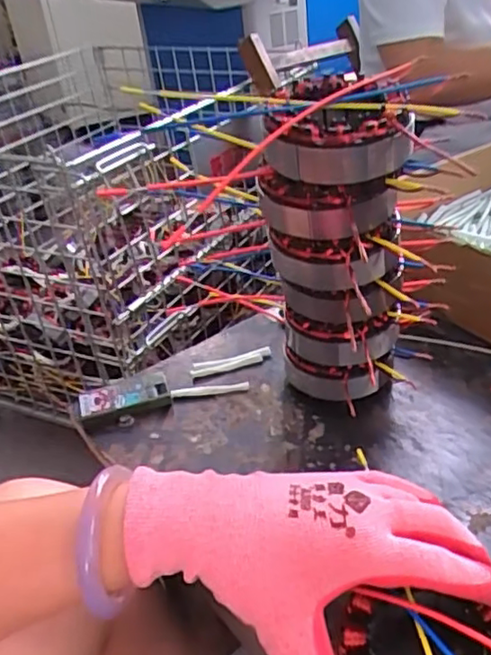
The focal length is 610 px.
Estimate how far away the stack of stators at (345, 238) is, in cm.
41.3
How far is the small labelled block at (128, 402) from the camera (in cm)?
48.3
